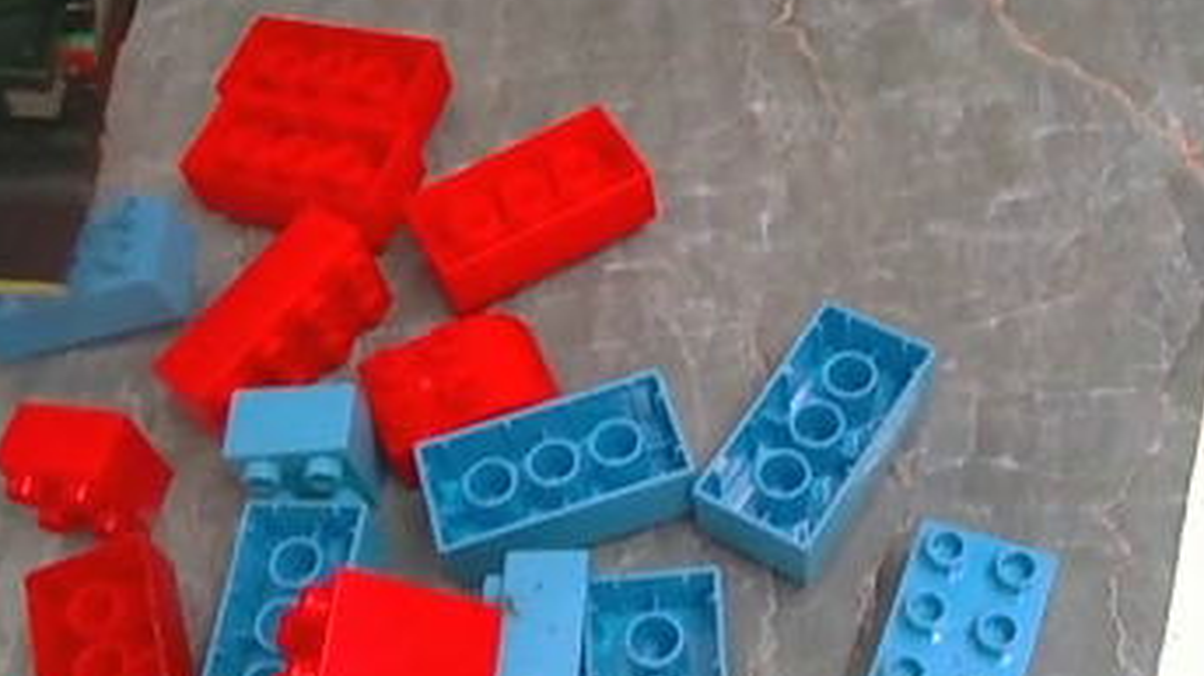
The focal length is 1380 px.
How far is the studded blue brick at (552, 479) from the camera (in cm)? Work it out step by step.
Real span ≈ 6.5 cm
Edges: (431, 518), (684, 438)
Span in pixels = √((684 − 431)² + (518 − 438)²) = 265 px
Depth = focal length × real span ÷ span in pixels = 1380 × 6.5 ÷ 265 = 33.8 cm
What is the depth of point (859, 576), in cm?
33.4
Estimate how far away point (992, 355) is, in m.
0.360
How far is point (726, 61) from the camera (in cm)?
42.5
